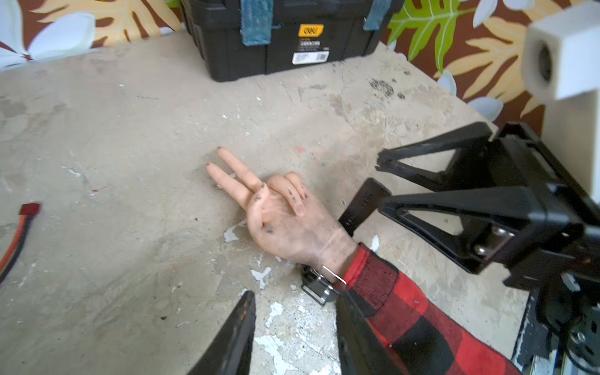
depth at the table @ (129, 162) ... 27.2 cm
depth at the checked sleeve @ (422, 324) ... 17.8 cm
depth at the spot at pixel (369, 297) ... 18.8 cm
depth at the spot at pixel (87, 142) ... 27.5 cm
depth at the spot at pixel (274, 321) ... 21.9 cm
